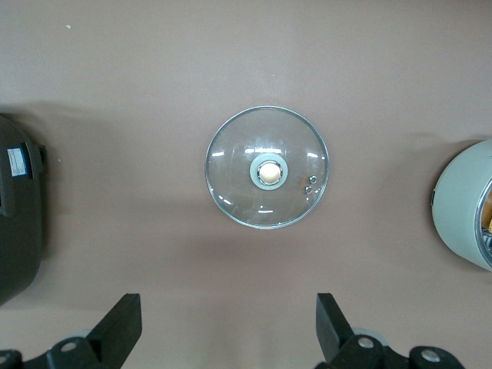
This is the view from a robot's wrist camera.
The lateral shift required before the jaws line up with the lid at <267, 161> is 0.044 meters right.
Looking through the camera, the lid at <267, 161> is about 0.552 meters away.
